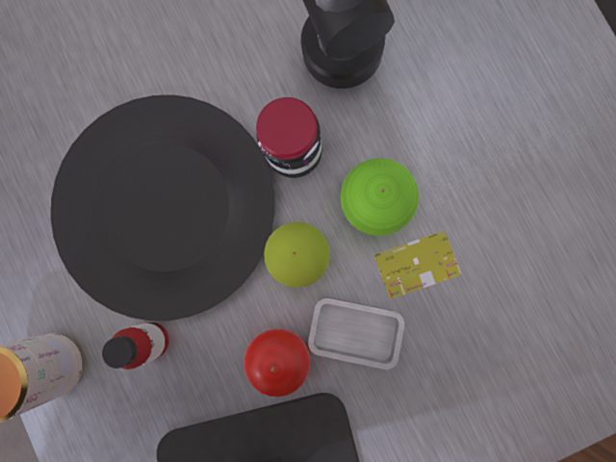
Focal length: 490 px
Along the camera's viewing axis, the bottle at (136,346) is 49.5 cm out.
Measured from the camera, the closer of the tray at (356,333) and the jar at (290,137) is the jar.
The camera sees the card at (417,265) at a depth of 56.4 cm.
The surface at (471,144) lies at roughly 57.4 cm from the camera.
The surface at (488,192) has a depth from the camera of 56.8 cm.
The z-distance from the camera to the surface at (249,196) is 57.1 cm.
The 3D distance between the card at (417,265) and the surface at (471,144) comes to 15.4 cm.
